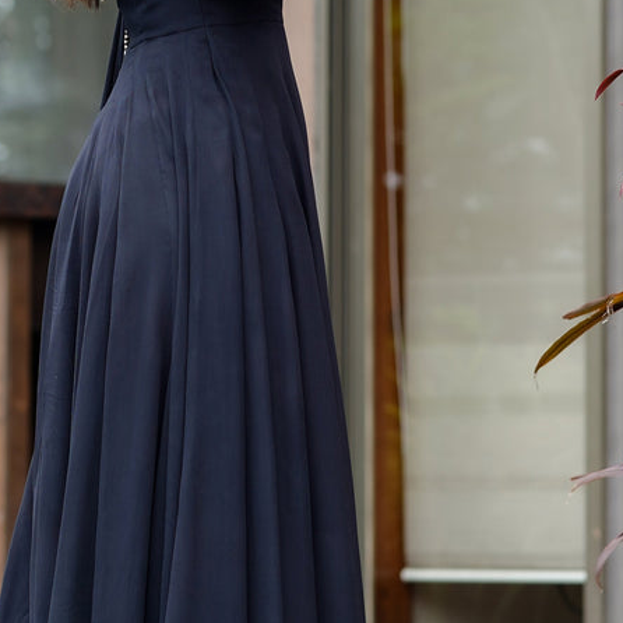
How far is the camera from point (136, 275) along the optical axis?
5017mm

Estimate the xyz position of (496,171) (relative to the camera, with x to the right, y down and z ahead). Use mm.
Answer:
(504, -383, 11056)

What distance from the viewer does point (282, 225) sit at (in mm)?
5122

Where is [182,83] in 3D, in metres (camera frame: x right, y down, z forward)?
(-0.16, -0.29, 5.14)

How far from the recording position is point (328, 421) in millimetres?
5100

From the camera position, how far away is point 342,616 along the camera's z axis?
197 inches

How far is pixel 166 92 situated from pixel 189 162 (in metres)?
0.12

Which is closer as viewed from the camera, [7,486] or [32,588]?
[32,588]

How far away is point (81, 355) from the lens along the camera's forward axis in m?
5.07

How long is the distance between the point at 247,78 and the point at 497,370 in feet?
19.3

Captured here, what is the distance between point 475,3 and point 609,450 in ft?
4.76

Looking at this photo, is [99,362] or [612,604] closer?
[99,362]

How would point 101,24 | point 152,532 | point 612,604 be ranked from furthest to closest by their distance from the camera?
1. point 101,24
2. point 612,604
3. point 152,532

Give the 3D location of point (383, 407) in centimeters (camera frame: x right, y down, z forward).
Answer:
(20, 26, 1117)

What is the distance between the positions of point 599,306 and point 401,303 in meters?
5.19

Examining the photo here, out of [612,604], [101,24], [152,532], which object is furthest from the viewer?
[101,24]

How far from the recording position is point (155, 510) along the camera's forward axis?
16.1ft

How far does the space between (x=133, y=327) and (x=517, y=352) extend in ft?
19.8

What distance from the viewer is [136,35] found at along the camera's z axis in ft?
17.3

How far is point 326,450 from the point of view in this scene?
5080mm

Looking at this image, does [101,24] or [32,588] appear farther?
[101,24]

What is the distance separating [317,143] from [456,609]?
135 centimetres

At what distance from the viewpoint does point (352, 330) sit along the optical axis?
1120 cm
